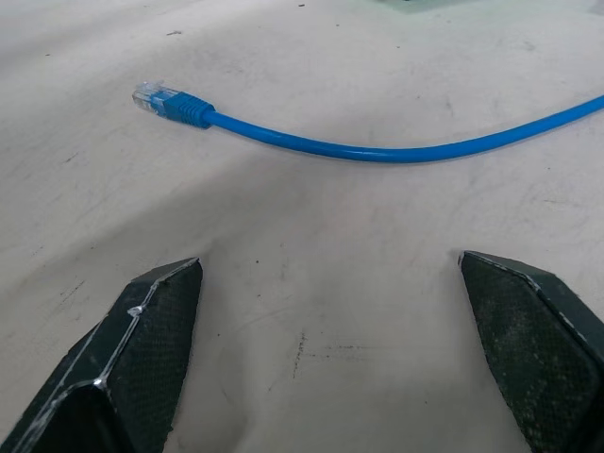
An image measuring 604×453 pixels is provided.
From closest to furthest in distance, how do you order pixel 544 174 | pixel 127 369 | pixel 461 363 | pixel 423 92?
pixel 127 369 → pixel 461 363 → pixel 544 174 → pixel 423 92

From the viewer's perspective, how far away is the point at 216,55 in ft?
0.632

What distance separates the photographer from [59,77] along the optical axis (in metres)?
0.185

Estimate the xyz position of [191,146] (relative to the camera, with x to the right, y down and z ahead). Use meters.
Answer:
(-0.040, -0.030, 0.142)

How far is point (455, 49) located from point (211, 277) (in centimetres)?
16.4

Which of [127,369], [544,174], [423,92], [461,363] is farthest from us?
[423,92]

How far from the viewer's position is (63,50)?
0.675ft

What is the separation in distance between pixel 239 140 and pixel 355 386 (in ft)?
0.322

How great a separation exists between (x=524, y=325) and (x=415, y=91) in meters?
0.116

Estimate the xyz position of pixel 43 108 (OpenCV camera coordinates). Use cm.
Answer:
(-11.5, -5.4, 16.7)

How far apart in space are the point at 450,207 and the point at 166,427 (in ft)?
0.322

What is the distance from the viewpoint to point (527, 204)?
11.7cm

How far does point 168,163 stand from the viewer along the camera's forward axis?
0.456 ft

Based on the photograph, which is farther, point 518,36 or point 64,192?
point 518,36

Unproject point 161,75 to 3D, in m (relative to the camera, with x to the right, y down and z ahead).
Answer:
(-0.066, -0.073, 0.180)

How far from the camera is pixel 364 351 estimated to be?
91 millimetres

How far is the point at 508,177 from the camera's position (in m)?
0.124

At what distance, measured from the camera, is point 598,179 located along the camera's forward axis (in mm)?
120

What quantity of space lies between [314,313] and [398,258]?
3.0cm

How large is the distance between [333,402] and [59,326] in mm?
74

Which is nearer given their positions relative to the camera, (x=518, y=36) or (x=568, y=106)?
(x=568, y=106)

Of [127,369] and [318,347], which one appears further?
[318,347]

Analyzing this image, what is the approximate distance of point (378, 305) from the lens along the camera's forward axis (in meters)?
0.099
